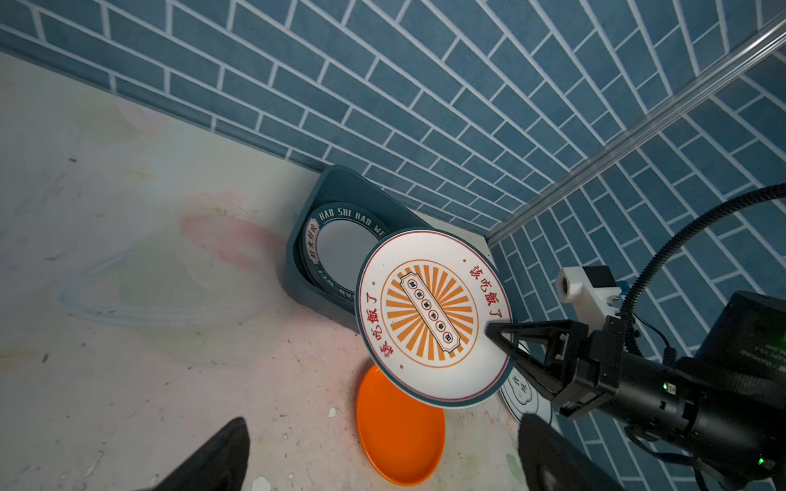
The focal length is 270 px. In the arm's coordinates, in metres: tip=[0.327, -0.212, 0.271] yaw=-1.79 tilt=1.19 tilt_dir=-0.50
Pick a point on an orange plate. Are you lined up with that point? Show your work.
Orange plate: pixel (399, 425)
Going straight down, the gripper lands at: (223, 468)
Gap right in the image: about 0.210 m
Gap up in the image: about 0.051 m
Image right, in the arm's axes = (cos(yaw), sin(yaw)) = (cos(-1.79), sin(-1.79)) = (-0.217, -0.976)
Image up, in the arm's axes = (-sin(yaw), cos(yaw)) = (0.976, -0.217)
Move = gap right * image right + gap up * image up = 0.210 * (-0.217, -0.976) + 0.051 * (0.976, -0.217) = (0.004, -0.216) m
Goal = tip + move = (0.327, -0.212) + (0.004, -0.216) = (0.331, -0.428) m
Distance to move = sqrt(0.004^2 + (-0.216)^2) = 0.216 m
Lined up (within 0.02 m)? 0.216 >= 0.02, so no
